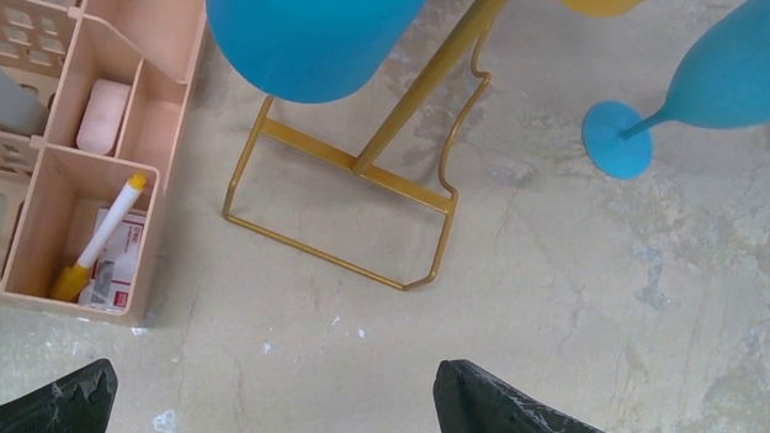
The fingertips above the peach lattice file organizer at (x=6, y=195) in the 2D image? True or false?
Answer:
False
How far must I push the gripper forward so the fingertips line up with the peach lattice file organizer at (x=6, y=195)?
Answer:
0.196 m
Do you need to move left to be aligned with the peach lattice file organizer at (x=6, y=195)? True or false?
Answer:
True
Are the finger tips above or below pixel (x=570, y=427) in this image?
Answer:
Above
